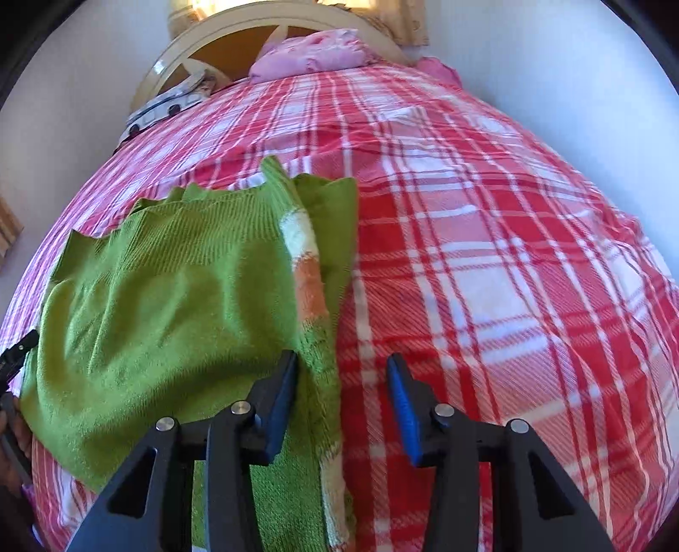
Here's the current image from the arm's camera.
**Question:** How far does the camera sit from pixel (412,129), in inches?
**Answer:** Depth: 10.8 inches.

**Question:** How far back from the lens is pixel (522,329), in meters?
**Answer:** Maybe 0.118 meters.

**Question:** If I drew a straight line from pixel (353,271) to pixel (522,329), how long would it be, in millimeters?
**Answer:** roughly 108 millimeters

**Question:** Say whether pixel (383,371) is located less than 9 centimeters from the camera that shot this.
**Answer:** no

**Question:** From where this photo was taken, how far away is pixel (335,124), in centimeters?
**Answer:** 30.1 centimeters from the camera.

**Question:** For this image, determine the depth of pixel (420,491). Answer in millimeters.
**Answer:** I'd say 80 millimeters.

